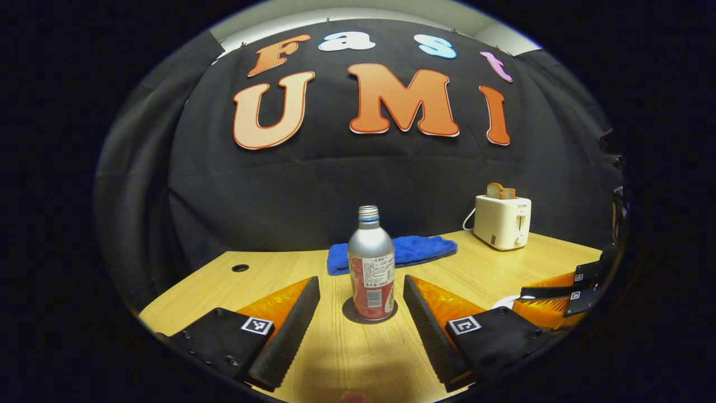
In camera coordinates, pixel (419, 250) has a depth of 42.8 cm.
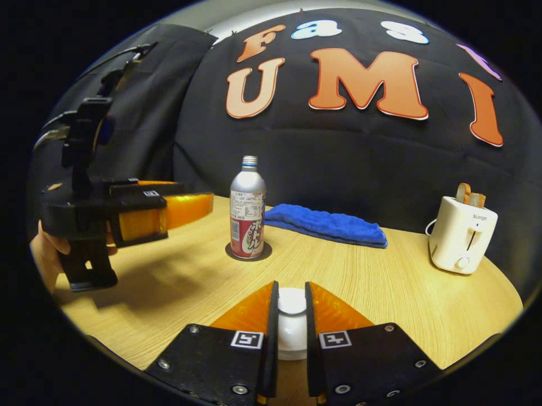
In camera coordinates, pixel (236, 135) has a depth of 68.7 cm.
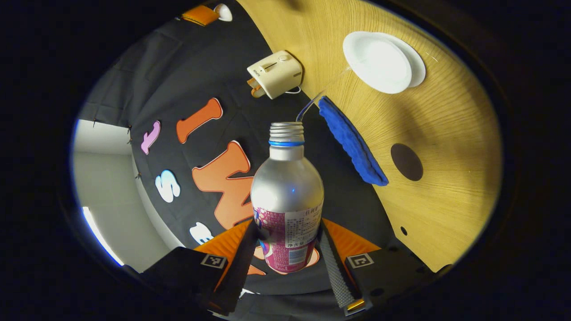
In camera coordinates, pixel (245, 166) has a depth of 58.4 cm.
